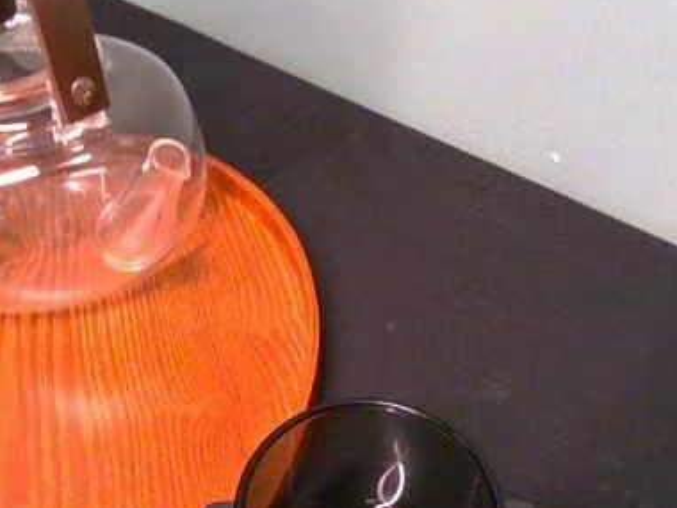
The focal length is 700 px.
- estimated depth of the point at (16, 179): 261 millimeters
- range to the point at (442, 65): 392 millimeters
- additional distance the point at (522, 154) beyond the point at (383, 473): 183 millimeters
